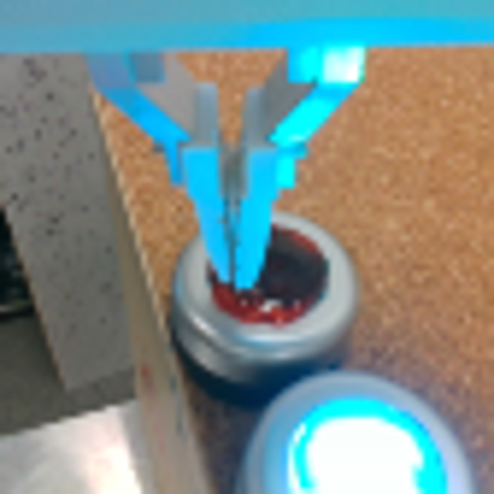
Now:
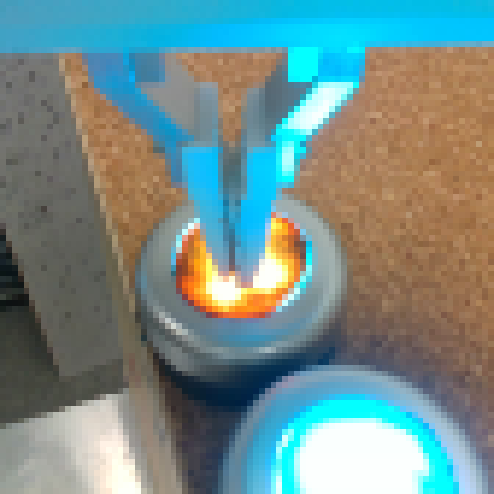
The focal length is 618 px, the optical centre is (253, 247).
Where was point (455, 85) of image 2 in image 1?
[453, 121]
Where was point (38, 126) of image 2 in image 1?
[52, 143]
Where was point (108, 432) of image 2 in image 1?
[115, 442]
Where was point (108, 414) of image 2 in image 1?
[115, 425]
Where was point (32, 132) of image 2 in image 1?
[46, 148]
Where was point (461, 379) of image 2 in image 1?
[453, 389]
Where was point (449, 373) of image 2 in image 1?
[443, 383]
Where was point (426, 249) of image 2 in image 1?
[424, 272]
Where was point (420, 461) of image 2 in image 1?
[414, 455]
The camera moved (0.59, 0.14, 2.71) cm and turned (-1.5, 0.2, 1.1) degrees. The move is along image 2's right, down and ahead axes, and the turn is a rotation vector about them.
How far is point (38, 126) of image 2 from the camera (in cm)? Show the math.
Match in image 1: (52, 143)
Lens distortion: small
Corrected for the turn = (52, 143) rotated by (1.5, -0.2, -1.1) degrees = (47, 130)
Shift in x = 47 − 38 = 9 px, too small to triangulate
Depth ≈ 105.9 cm
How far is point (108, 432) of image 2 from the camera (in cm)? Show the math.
Match in image 1: (115, 442)
Lens distortion: small
Corrected for the turn = (115, 442) rotated by (1.5, -0.2, -1.1) degrees = (117, 427)
Shift in x = 117 − 108 = 9 px, too small to triangulate
Depth ≈ 64.7 cm
